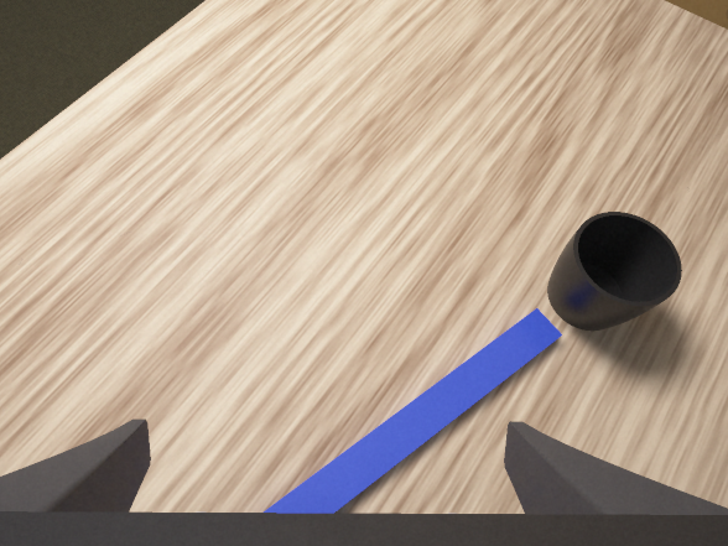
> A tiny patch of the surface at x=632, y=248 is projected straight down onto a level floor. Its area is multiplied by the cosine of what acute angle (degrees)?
85
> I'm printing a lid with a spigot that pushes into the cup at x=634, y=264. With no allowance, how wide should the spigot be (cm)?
4.3
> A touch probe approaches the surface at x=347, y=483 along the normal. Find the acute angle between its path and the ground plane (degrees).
90
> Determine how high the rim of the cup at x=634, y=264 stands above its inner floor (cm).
3.7
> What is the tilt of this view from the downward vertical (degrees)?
28
